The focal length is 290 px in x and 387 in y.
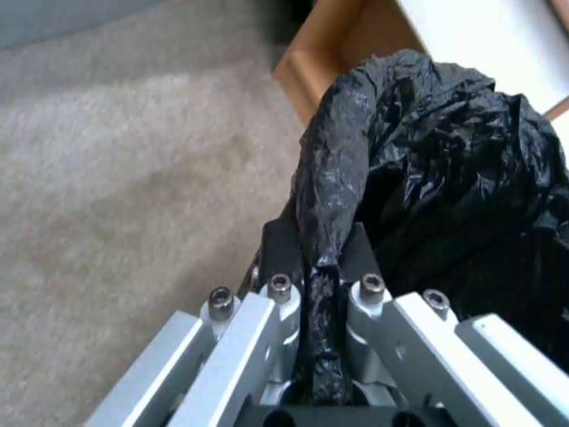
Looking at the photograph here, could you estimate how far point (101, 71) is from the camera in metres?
0.390

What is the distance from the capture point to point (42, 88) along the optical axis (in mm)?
333

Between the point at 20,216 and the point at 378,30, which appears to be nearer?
the point at 20,216

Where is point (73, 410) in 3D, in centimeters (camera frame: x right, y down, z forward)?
(-18.7, 13.1, 25.1)

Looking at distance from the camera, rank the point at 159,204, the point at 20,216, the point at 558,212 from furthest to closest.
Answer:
the point at 159,204 → the point at 20,216 → the point at 558,212

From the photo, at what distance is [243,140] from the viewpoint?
0.525 metres

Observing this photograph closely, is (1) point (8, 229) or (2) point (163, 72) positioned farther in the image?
(2) point (163, 72)

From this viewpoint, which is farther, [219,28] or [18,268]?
[219,28]

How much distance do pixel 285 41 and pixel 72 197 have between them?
62.1 cm

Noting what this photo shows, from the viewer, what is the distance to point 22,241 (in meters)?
0.271

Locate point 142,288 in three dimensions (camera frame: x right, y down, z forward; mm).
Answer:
(-162, 63, 325)

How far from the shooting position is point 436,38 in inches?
19.67

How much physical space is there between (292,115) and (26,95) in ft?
1.528

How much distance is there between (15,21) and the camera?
0.989 feet

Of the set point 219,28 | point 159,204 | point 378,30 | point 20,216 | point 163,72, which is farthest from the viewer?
point 378,30

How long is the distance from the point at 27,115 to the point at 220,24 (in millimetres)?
399

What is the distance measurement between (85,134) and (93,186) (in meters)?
0.055

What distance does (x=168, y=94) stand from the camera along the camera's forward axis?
451 millimetres

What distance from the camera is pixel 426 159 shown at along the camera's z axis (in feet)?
0.594

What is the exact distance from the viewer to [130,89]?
41.1 cm

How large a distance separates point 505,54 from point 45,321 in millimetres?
665

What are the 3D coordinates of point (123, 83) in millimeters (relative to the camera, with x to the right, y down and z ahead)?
(-230, -139, 406)

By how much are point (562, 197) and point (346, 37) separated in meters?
0.781
